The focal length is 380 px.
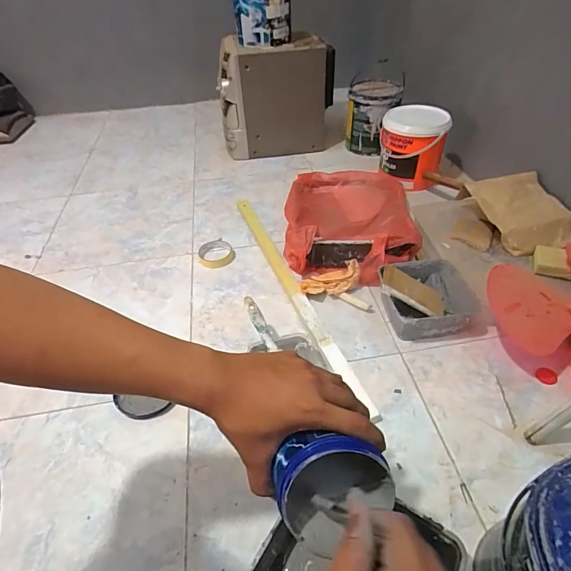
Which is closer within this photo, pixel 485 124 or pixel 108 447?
pixel 108 447

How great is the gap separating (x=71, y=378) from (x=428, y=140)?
1021mm

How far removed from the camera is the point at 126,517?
53.2 cm

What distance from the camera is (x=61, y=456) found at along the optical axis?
0.595 m

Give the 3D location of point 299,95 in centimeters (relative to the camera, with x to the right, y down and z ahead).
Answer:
(4.9, -64.8, 128.0)

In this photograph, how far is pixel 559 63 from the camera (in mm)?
815

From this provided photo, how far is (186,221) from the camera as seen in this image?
1.084 m

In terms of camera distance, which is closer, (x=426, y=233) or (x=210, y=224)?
(x=426, y=233)

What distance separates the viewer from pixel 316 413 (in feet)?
1.054

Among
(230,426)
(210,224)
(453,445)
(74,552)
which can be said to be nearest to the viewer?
(230,426)

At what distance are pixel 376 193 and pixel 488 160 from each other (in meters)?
0.355

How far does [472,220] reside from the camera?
91.1 cm

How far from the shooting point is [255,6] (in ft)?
3.807

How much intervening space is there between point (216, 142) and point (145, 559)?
4.488 ft

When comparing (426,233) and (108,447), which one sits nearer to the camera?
(108,447)

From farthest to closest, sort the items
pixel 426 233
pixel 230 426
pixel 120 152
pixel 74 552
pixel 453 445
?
pixel 120 152, pixel 426 233, pixel 453 445, pixel 74 552, pixel 230 426

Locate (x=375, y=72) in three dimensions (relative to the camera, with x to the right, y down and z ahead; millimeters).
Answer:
(306, -721, 1274)

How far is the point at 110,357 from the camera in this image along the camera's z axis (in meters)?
0.305

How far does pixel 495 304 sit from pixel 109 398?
70.1cm

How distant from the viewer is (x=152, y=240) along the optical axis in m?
1.025

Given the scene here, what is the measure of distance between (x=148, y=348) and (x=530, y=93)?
1083 millimetres

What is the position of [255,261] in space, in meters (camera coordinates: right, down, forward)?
(-0.075, -0.061, 0.932)

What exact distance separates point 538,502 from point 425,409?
28.3 centimetres
